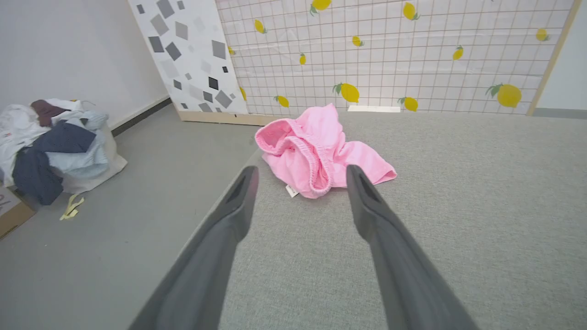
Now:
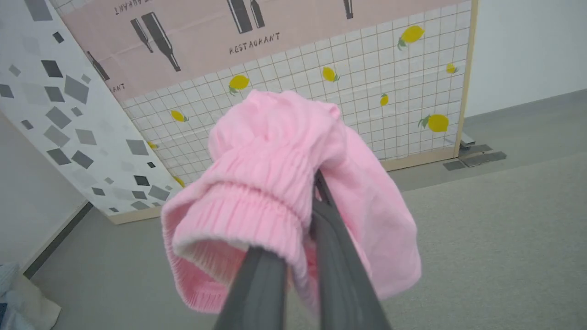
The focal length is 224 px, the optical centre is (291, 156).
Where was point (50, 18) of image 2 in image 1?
out of view
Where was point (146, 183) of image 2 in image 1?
[216, 87]
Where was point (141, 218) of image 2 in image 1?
[203, 121]
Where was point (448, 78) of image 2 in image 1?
[536, 46]
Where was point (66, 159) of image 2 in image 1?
[161, 48]
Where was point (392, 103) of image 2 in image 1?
[466, 60]
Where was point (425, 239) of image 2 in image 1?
[449, 132]
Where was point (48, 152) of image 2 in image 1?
[149, 38]
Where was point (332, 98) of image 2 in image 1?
[405, 38]
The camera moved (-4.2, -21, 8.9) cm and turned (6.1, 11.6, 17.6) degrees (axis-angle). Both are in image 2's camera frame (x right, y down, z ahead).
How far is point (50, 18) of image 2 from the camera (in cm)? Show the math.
Match in image 1: out of view, so can't triangulate
Estimated depth ≈ 66.8 cm
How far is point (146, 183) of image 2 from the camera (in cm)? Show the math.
Match in image 1: (216, 87)
Lens distortion: small
Corrected for the turn = (216, 87) rotated by (-6.1, -11.6, -17.6) degrees = (148, 141)
Shift in y = 141 - 183 = -42 px
Pixels from centre = 141 - 156 = -15 px
Depth = (focal length × move down - pixels from centre × move ahead) / shift = (224 × (-21) - (-15) × 8.9) / (-42) = (-4704 - (-133.5)) / (-42) = -4570.5 / (-42) = 108.8 cm
